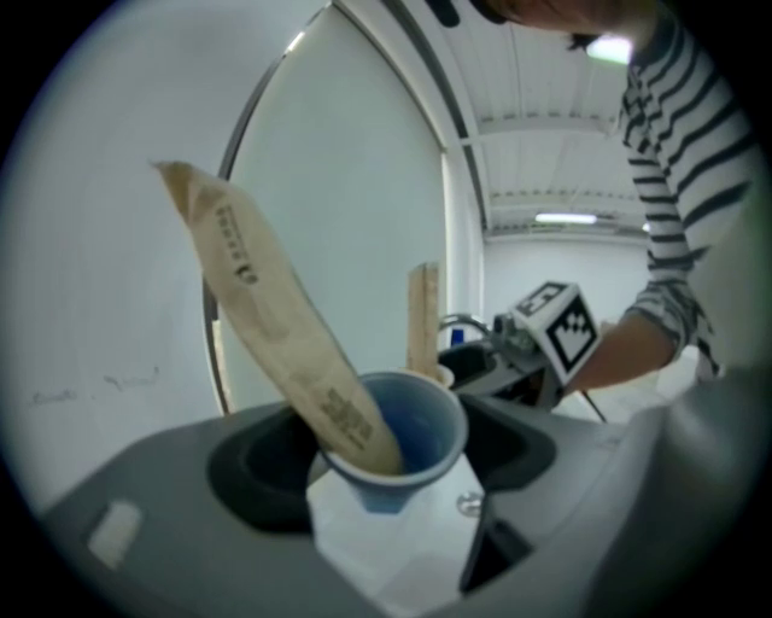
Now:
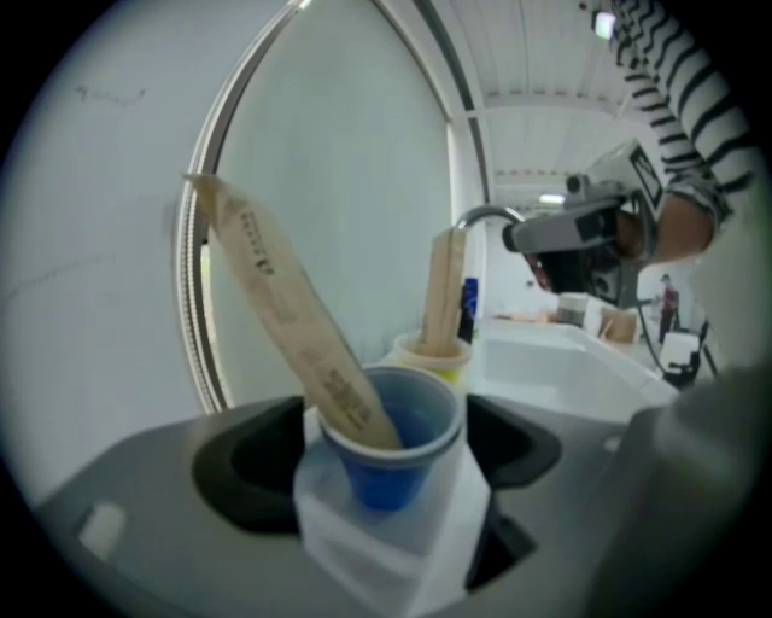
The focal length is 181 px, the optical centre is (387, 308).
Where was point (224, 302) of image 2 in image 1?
[242, 397]
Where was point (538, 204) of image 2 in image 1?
[535, 223]
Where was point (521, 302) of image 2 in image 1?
hidden
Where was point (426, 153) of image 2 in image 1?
[419, 194]
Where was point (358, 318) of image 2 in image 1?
hidden
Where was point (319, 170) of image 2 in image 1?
[307, 261]
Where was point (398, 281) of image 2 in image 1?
[388, 334]
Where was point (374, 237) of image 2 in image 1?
[363, 303]
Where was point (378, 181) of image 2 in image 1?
[367, 246]
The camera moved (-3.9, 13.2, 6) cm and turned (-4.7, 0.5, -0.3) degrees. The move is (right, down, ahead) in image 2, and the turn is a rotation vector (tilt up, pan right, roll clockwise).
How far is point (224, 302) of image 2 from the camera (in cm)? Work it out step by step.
Same point in image 1: (242, 397)
Lens distortion: too large to triangulate
Depth: about 17.8 cm
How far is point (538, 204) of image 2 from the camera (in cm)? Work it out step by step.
Same point in image 1: (535, 223)
Lens distortion: too large to triangulate
Depth: about 298.2 cm
